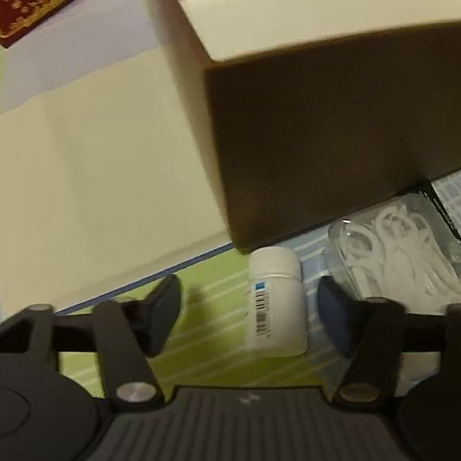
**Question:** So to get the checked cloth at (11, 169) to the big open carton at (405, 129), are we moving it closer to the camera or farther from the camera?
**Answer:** Closer

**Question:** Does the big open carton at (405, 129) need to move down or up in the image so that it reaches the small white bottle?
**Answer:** Down

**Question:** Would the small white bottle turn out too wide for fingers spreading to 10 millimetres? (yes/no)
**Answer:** Yes

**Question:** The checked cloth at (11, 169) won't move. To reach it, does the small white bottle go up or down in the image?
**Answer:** Up

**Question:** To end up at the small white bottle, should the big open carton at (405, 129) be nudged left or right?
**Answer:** Left

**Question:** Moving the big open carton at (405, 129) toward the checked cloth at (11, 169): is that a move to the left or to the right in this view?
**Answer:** Left

